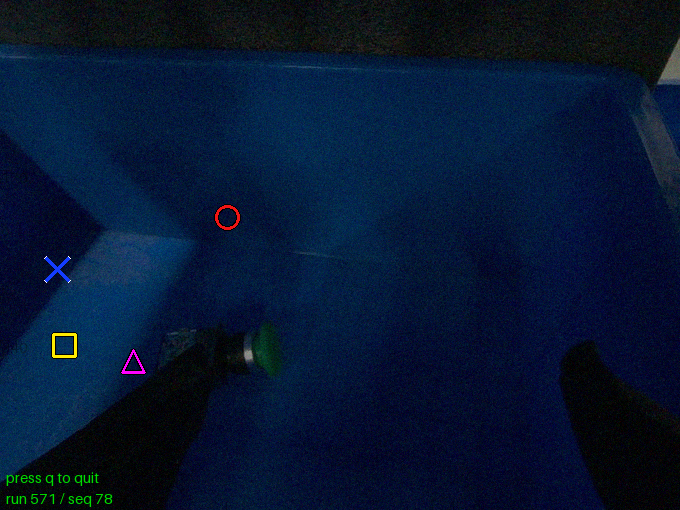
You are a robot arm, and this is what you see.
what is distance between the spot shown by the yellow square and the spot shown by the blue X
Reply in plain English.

Measured in 3D, the distance from the spot shown by the yellow square to the spot shown by the blue X is 3.4 inches.

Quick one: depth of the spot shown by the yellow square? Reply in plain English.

The depth of the spot shown by the yellow square is 13.2 inches.

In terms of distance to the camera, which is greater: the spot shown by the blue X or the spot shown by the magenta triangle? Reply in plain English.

Between the spot shown by the blue X and the spot shown by the magenta triangle, the object deeper in the scene is the spot shown by the blue X.

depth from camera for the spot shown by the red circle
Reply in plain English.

The camera's distance to the spot shown by the red circle comes out to 13.9 inches.

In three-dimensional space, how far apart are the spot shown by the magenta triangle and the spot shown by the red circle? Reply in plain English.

The distance of the spot shown by the magenta triangle from the spot shown by the red circle is about 5.2 inches.

